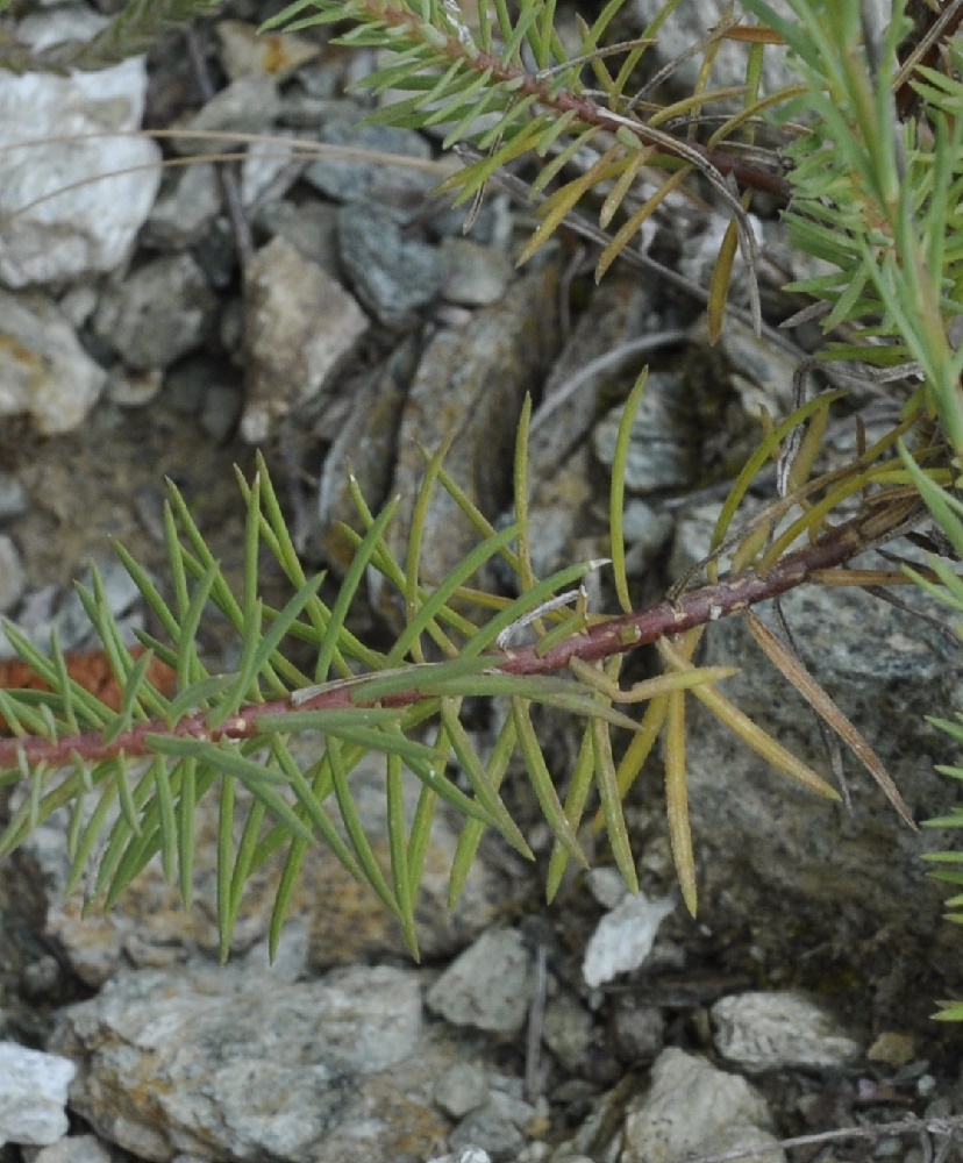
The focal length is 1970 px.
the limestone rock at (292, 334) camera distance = 23.3 centimeters.
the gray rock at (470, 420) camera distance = 22.5 centimeters.
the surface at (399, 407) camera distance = 23.2 centimeters.
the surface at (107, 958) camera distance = 19.9 centimeters.
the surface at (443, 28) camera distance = 14.7 centimeters.
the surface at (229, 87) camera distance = 24.0 centimeters.
